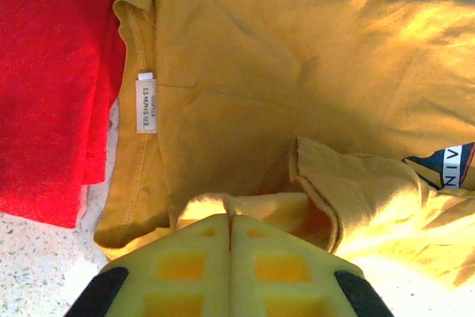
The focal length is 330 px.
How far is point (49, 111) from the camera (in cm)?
19.3
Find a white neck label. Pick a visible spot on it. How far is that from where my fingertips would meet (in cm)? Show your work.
Where the fingertips would meet: pixel (230, 234), depth ~ 9.3 cm
White neck label: pixel (146, 102), depth ~ 24.3 cm
Ahead = object depth - fingertip depth = 24.3 - 9.3 = 15.0 cm
Right of the fingertips ~ -6.0 cm
Down from the fingertips ~ -4.3 cm
Distance = sqrt(ahead**2 + right**2 + down**2) = sqrt(15.0**2 + (-6.0)**2 + (-4.3)**2) = 16.7 cm
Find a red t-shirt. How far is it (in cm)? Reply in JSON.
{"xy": [32, 55], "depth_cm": 18.8}
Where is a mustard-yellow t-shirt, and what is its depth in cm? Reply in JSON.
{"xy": [293, 55], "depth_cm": 26.6}
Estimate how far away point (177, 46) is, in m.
0.23
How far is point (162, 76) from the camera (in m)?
0.23
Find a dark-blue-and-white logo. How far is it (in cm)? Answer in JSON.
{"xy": [450, 164], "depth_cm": 29.5}
